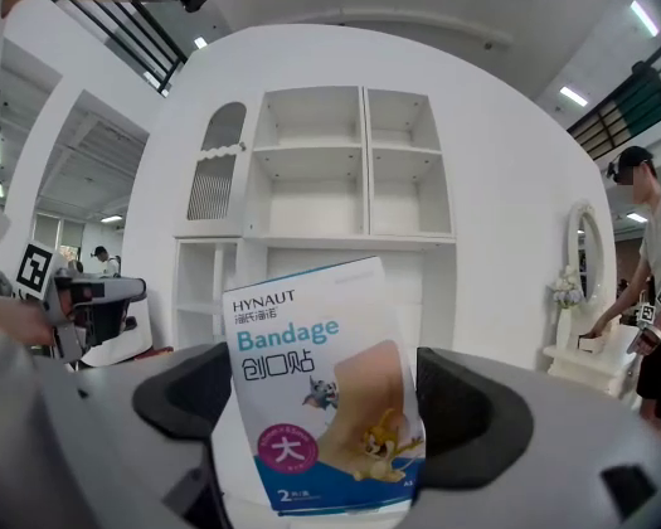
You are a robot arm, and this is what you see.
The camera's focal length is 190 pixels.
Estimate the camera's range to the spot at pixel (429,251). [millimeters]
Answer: 725 mm
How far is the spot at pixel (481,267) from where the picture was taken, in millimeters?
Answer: 736 mm
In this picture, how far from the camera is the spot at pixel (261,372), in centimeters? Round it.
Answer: 7 cm
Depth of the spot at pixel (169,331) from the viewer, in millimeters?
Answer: 927 mm
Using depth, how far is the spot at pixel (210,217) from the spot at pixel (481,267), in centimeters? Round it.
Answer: 113 cm
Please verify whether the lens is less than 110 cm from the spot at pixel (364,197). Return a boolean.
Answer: True
